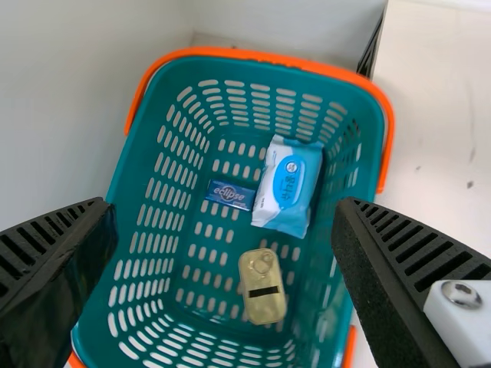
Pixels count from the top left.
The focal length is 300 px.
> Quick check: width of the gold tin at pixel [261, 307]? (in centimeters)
I'd put it at 5.6 cm.
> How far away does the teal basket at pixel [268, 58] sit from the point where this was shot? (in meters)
I'd estimate 0.337 m.
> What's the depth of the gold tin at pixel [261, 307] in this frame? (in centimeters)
About 41.3 cm from the camera.
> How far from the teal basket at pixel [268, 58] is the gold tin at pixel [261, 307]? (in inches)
Close to 12.7 in.
